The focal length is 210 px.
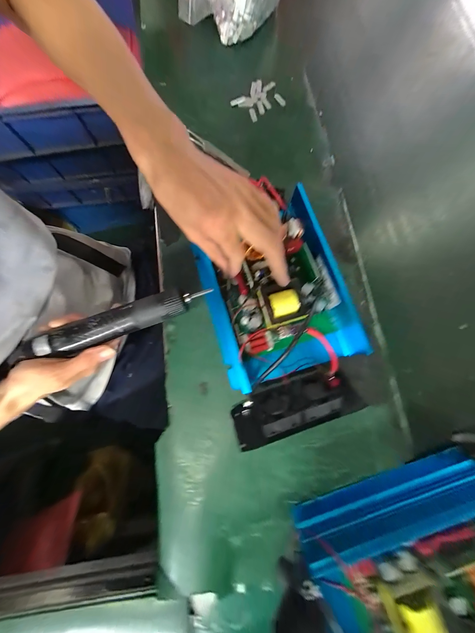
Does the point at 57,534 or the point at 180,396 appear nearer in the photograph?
the point at 180,396

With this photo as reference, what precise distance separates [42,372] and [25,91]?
83.1 centimetres

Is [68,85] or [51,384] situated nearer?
[51,384]

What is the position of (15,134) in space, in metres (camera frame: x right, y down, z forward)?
(-0.574, -0.472, 0.539)

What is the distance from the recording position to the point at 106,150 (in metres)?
0.665

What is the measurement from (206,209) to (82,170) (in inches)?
32.74

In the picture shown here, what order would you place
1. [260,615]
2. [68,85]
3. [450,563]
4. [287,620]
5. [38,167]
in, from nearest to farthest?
[287,620] < [450,563] < [260,615] < [68,85] < [38,167]

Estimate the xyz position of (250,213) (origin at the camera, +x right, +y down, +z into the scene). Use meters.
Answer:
(0.012, -0.093, 0.189)

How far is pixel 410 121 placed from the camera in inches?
32.47

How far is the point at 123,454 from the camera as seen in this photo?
0.858 m

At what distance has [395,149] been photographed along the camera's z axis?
916 millimetres

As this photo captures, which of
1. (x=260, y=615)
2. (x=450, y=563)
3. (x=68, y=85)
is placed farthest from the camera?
(x=68, y=85)

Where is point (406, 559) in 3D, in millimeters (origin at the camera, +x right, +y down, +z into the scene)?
(154, 221, 190)

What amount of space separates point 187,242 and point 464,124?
1.132m

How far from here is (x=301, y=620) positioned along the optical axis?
0.532 ft

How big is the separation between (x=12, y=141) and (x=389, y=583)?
1.078 m

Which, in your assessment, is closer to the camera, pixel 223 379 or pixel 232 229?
pixel 232 229

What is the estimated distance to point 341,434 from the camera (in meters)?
0.249

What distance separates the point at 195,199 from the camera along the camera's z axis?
0.176 metres

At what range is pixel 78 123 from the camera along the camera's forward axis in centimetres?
56.0

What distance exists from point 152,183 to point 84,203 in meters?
0.906

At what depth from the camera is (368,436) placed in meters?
0.250

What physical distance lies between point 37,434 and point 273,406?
41.12 inches
